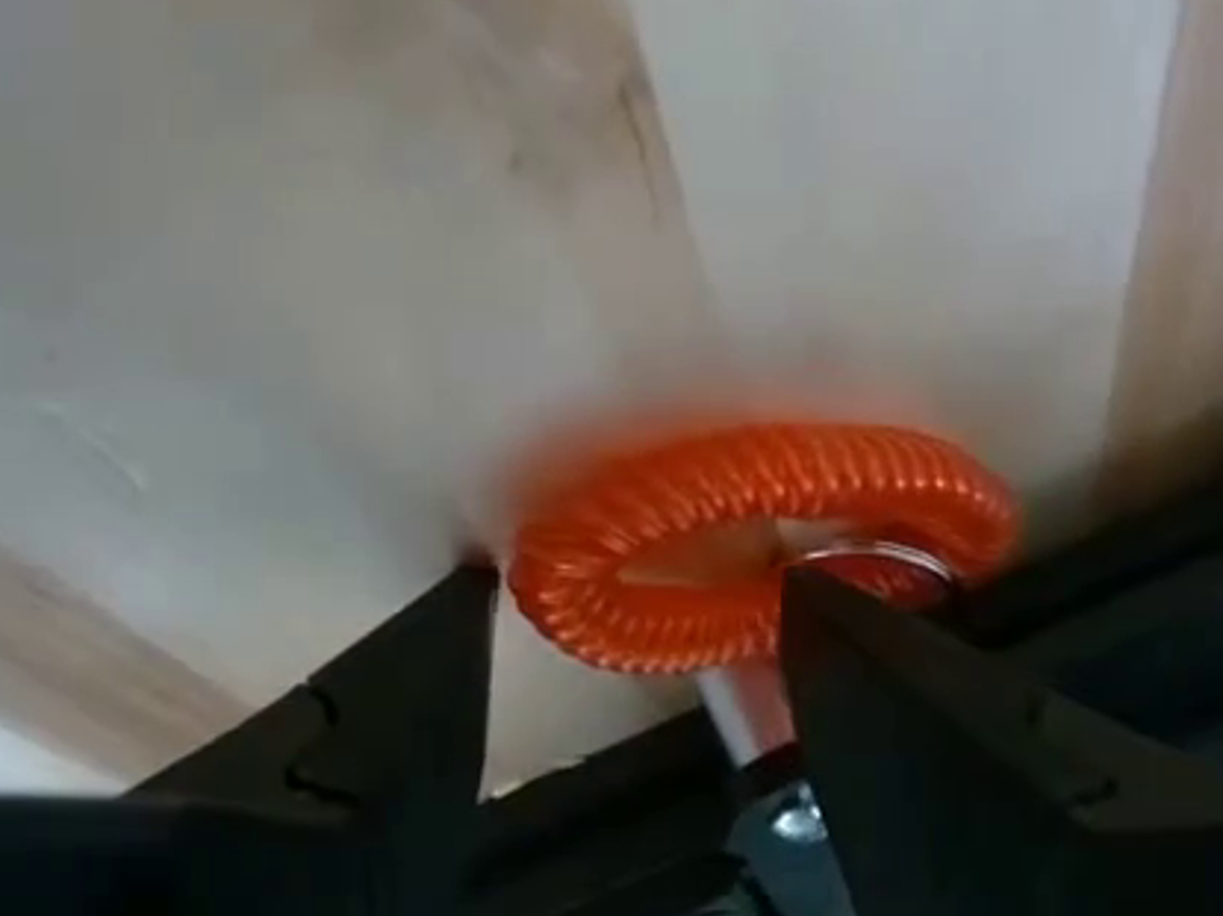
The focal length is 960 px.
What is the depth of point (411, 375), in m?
0.081
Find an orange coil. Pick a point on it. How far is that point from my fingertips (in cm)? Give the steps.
Where the fingertips would meet: pixel (638, 604), depth ~ 10.9 cm
Orange coil: pixel (882, 481), depth ~ 10.1 cm
Forward = object depth - fingertip depth = 10.1 - 10.9 = -0.8 cm
Right of the fingertips ~ 2.5 cm
Down from the fingertips ~ -1.4 cm
Straight-line distance = sqrt(forward**2 + right**2 + down**2) = sqrt((-0.8)**2 + 2.5**2 + (-1.4)**2) = 3.0 cm
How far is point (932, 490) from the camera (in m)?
0.104
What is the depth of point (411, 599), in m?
0.102
